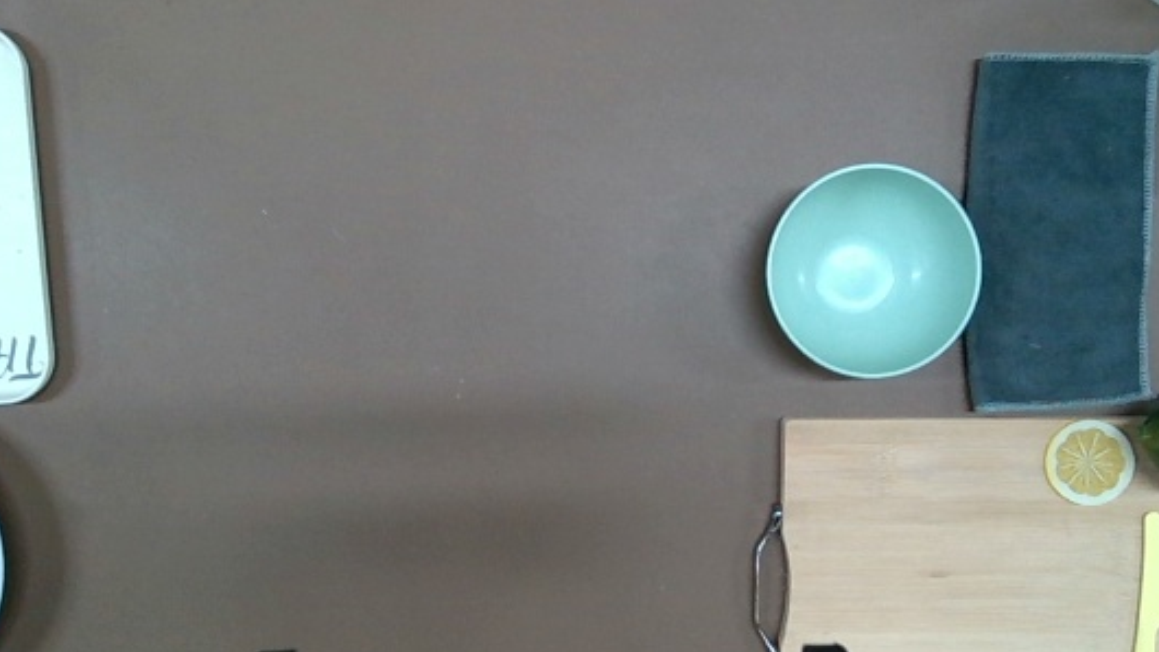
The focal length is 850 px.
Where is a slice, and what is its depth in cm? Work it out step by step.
Position in the image: (1090, 462)
Endpoints: (1058, 431), (1121, 494)
Size in pixels = √((1121 − 1058)² + (494 − 431)²) = 89 px
Real size ≈ 6.1 cm
Depth = focal length × real size / size in pixels = 850 × 6.1 / 89 = 58.3 cm
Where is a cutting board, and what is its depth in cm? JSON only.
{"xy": [978, 594], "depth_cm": 57.7}
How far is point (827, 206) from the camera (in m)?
0.554
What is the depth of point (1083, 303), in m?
0.572
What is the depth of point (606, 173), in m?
0.581
